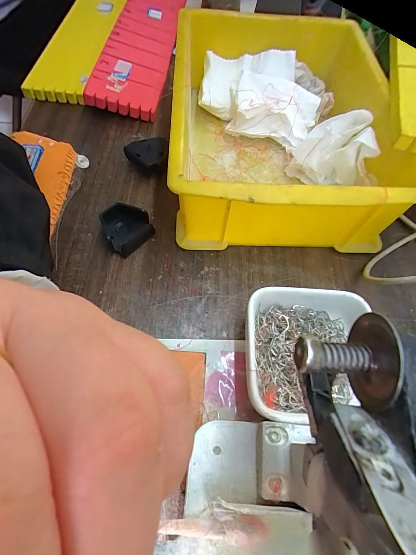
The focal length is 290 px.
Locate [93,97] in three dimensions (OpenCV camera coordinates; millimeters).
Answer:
(-117, -184, 300)

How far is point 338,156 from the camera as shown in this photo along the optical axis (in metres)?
0.249

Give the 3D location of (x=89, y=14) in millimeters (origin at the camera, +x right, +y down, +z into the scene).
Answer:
(-171, -380, 424)

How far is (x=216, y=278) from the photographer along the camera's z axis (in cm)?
23.4

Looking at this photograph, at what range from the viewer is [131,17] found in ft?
1.255

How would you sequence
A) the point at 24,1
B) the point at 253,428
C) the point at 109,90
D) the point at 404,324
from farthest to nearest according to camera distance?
the point at 24,1, the point at 109,90, the point at 404,324, the point at 253,428

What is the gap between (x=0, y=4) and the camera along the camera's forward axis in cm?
58.9

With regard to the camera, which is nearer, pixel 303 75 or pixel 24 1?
pixel 303 75

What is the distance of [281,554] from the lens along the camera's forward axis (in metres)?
0.135

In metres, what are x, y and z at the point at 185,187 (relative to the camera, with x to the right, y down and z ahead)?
(-0.014, -0.055, 0.178)

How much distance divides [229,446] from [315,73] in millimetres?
379

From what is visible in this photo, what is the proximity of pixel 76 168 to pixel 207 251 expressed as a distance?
15.5 centimetres

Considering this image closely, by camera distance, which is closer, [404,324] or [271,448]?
[271,448]

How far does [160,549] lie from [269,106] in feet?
1.073

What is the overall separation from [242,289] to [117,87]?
25.9cm

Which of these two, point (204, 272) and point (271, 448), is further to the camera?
point (204, 272)

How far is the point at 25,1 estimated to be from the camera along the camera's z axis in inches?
21.22

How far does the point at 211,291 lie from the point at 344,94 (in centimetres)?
27.3

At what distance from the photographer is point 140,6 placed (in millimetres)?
390

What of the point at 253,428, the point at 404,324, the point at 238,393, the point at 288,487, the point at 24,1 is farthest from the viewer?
the point at 24,1

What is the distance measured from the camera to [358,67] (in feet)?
0.942

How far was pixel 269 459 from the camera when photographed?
15.0cm
